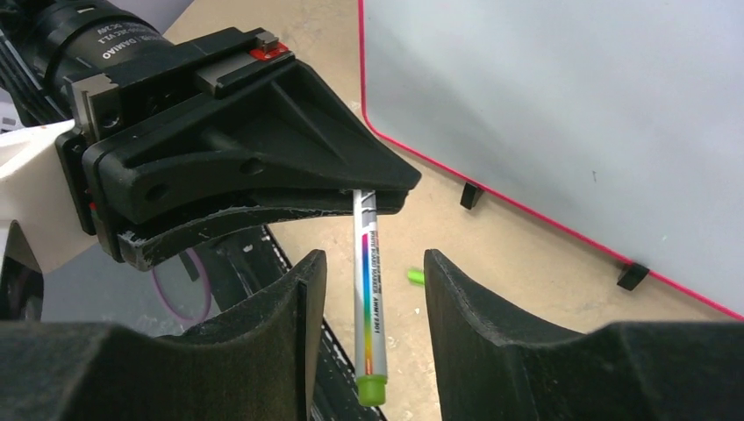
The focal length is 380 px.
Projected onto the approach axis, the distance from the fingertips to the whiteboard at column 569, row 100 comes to 0.157 meters.
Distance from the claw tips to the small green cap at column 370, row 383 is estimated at 0.049 meters.
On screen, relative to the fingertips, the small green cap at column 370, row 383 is lower.
